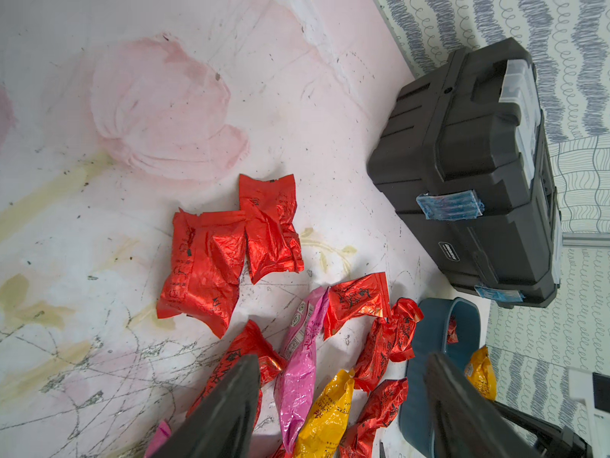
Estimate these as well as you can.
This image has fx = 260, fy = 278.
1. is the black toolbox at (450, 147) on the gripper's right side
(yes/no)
Yes.
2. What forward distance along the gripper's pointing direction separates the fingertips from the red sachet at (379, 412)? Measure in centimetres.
13.7
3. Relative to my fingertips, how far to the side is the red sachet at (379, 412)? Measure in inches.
right by 1.9
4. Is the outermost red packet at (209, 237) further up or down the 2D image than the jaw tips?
Up.
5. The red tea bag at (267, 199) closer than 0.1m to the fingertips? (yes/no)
No.
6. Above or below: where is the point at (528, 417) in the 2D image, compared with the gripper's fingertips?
Below.
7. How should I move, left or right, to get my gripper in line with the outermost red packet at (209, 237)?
left
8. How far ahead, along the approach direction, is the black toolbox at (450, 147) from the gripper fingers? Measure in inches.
8.8
